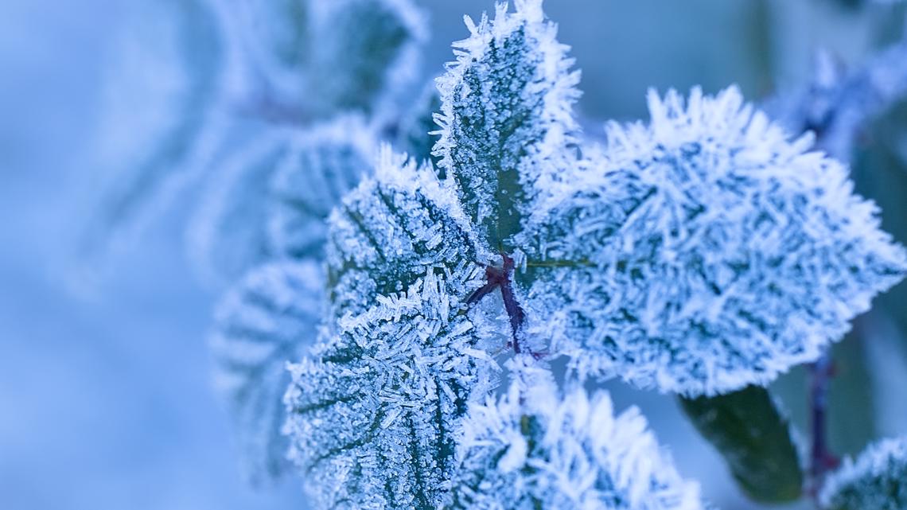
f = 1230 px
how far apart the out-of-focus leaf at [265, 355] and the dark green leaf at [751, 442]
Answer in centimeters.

4.8 centimeters

